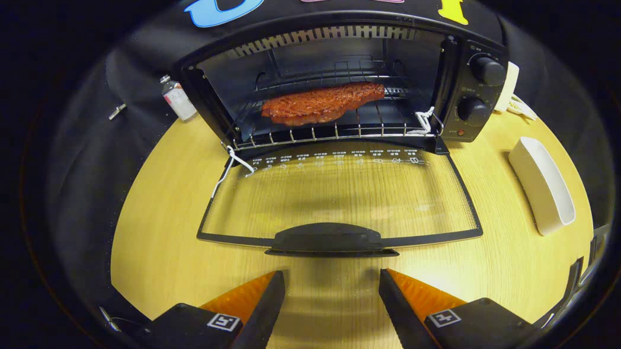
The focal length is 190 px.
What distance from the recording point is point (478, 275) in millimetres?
110

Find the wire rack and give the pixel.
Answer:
(334,131)

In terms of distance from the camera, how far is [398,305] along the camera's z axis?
7.8 centimetres

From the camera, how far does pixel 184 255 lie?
21.6 cm

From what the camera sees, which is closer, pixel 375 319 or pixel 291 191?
pixel 375 319

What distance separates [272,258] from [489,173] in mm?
306

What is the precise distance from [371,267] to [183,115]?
2.039ft

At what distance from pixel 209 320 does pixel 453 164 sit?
0.899ft

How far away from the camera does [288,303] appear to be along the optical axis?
147 mm

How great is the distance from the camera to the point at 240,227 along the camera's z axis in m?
0.213

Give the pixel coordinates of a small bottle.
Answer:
(177, 98)

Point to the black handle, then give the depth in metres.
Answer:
(331, 240), 0.171 metres

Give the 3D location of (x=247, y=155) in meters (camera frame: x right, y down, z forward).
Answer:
(-0.089, -0.032, 0.266)

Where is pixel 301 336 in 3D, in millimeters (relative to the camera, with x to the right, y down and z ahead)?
(-14, 172, 119)

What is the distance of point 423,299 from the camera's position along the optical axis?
0.247 ft

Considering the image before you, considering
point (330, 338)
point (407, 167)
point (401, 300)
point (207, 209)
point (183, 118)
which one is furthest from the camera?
point (183, 118)

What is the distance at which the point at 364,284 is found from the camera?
0.141m

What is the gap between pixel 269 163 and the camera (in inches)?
10.34

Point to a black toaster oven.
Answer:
[358, 64]

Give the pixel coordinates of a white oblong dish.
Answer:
[541,186]

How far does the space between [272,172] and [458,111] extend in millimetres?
240

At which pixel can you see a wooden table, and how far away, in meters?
(168, 236), 0.250 meters

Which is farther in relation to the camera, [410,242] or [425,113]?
[425,113]
